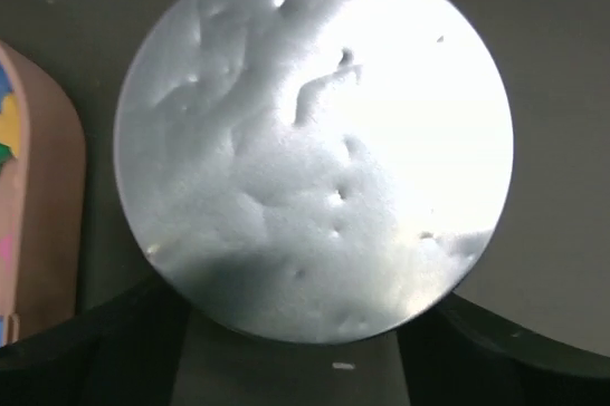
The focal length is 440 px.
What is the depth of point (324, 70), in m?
0.086
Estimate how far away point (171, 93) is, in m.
0.087
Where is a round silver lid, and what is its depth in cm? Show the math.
Position in the image: (314, 144)
Endpoints: (115, 146), (512, 146)
Size in pixels = 512 - 115 = 397 px
Physical size ≈ 7.9 cm
Depth = focal length × physical size / size in pixels = 440 × 7.9 / 397 = 8.8 cm
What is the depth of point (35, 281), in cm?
12.1
